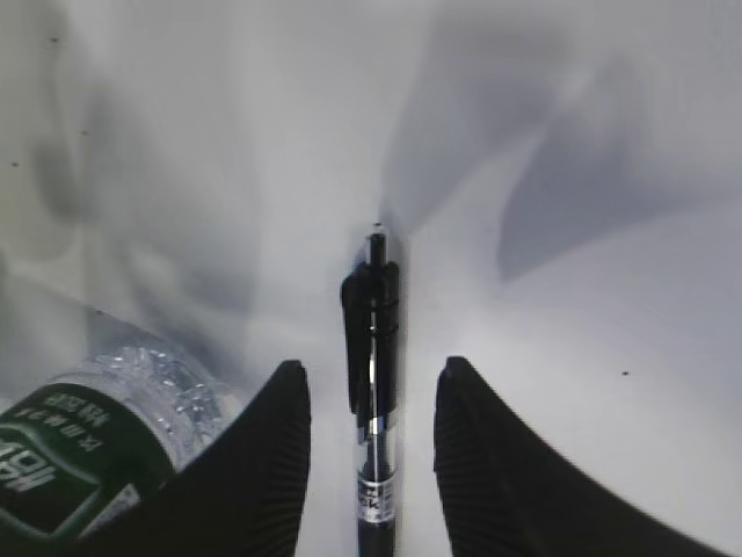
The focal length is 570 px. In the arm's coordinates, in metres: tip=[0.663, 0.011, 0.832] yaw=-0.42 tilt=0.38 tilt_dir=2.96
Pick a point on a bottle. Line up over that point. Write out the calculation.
Bottle: at (81, 453)
Where the gripper would land: (414, 290)
Gap right in the image ≈ -0.072 m
Gap up in the image ≈ -0.035 m
Image right, in the arm's axes = (cos(yaw), sin(yaw)) = (cos(-0.42), sin(-0.42)) = (0.913, -0.408)
Image up, in the arm's axes = (-sin(yaw), cos(yaw)) = (0.408, 0.913)
Move = gap right · image right + gap up · image up = -0.072 · (0.913, -0.408) + (-0.035) · (0.408, 0.913) = (-0.080, -0.003) m
New position = tip + move = (0.663, 0.011) + (-0.080, -0.003) = (0.583, 0.008) m
Distance to move = √((-0.080)² + (-0.003)²) = 0.080 m
Lined up to begin with (within 0.02 m)? 0.080 ≥ 0.02, so no
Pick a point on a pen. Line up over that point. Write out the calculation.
Pen: at (372, 308)
Where the gripper would land: (414, 290)
Gap right in the image ≈ -0.008 m
Gap up in the image ≈ -0.002 m
Image right, in the arm's axes = (cos(yaw), sin(yaw)) = (cos(-0.42), sin(-0.42)) = (0.913, -0.408)
Image up, in the arm's axes = (-sin(yaw), cos(yaw)) = (0.408, 0.913)
Move = gap right · image right + gap up · image up = -0.008 · (0.913, -0.408) + (-0.002) · (0.408, 0.913) = (-0.008, 0.001) m
New position = tip + move = (0.663, 0.011) + (-0.008, 0.001) = (0.655, 0.012) m
Distance to move = √((-0.008)² + 0.001²) = 0.008 m
Lined up to begin with (within 0.02 m)? 0.008 < 0.02, so yes
